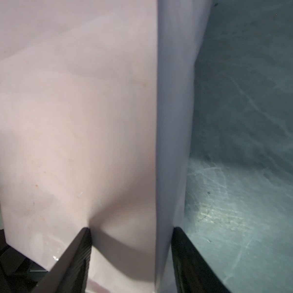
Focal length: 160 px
Query: Across and up/down, how far is the top paper near (67,126) from where the TCP is pointing (cm)? No need to be exact.
Result: left by 3, up by 6
Query: Estimate the distance from the camera to the top paper near (67,126). I need it in cm. No need to be exact. Just the number.
Result: 8
